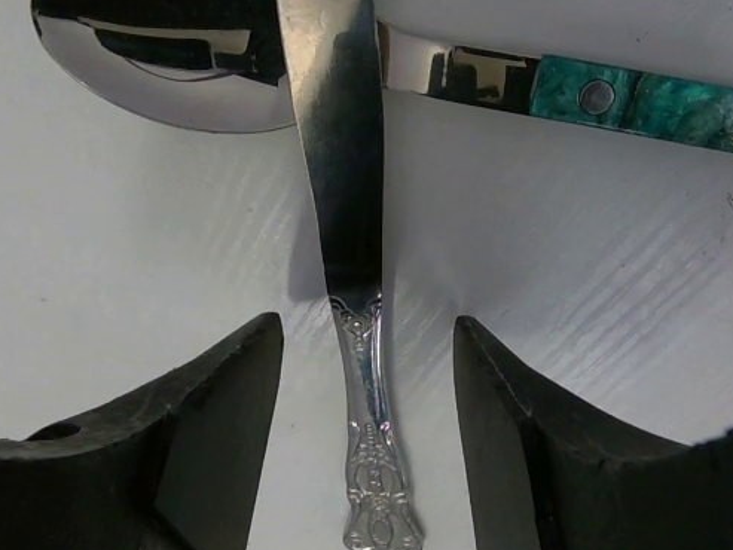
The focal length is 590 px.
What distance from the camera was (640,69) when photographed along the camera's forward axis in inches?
4.61

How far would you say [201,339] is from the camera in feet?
0.56

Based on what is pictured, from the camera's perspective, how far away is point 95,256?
16.4 centimetres

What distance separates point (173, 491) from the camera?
0.262 ft

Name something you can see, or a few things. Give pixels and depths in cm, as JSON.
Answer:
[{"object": "teal-handled spoon", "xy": [168, 45], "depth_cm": 11.2}, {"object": "silver knife", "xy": [332, 98], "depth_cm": 12.0}]

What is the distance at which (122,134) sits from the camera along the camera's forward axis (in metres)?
0.15

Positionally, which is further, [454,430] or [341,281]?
[454,430]

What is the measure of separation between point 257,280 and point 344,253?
32 millimetres

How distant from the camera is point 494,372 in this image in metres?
0.10

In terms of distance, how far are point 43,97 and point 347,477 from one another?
5.36 inches

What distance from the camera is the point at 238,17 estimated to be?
112 millimetres

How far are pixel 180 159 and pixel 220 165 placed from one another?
0.01m

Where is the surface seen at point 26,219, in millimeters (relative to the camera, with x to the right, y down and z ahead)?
(-94, -15, 163)

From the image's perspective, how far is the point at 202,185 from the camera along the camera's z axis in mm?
148

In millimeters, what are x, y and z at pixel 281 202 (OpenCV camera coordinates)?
(-21, -18, 146)

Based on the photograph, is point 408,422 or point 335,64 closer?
point 335,64

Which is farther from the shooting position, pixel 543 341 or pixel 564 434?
pixel 543 341

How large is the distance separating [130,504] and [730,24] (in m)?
0.13
